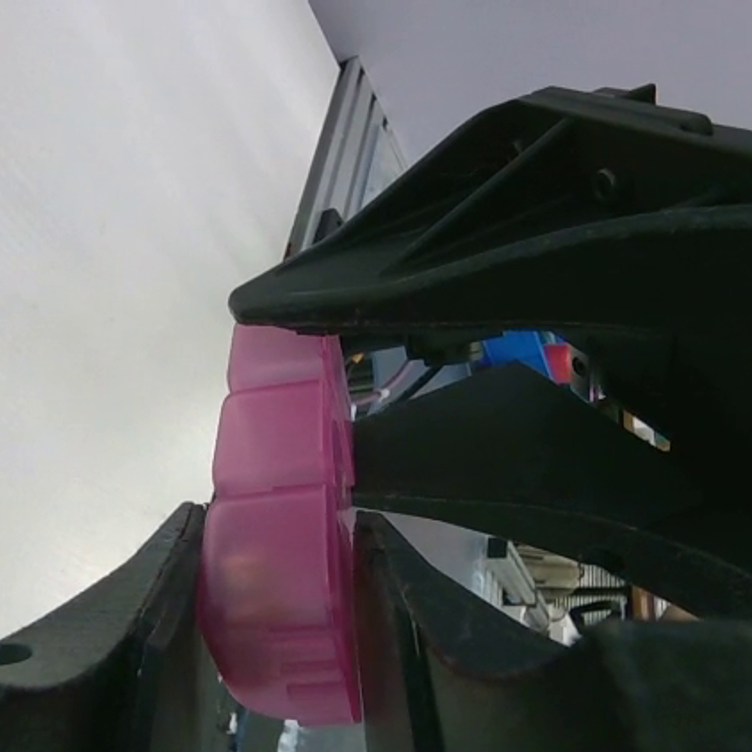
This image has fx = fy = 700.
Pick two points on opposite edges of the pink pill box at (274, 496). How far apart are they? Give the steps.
Real span ≈ 7.7 cm
Edge pixels: (269, 329), (281, 717)
Apparent span = √((281 - 269)² + (717 - 329)²) = 388 px
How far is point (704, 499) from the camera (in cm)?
14.2
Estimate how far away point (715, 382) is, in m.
0.135
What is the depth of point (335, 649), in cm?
11.4
